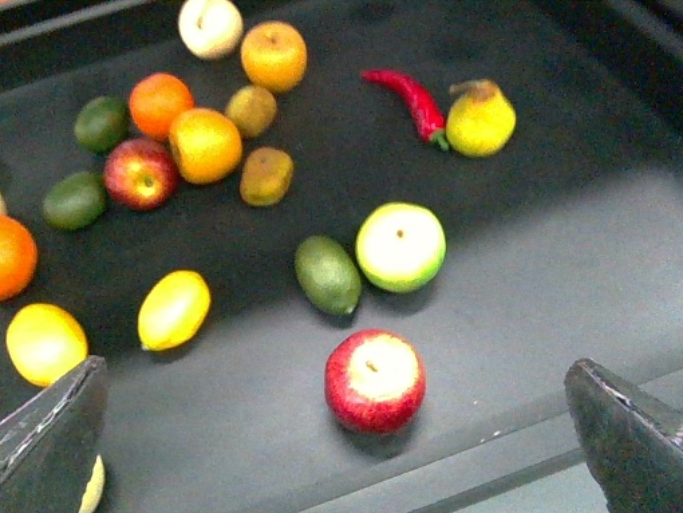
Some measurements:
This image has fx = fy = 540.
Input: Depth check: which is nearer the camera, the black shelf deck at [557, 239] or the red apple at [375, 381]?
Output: the red apple
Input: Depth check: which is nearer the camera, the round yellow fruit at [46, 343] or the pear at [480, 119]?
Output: the round yellow fruit
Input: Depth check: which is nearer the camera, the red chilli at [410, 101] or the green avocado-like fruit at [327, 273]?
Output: the green avocado-like fruit
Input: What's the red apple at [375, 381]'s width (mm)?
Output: roughly 79mm
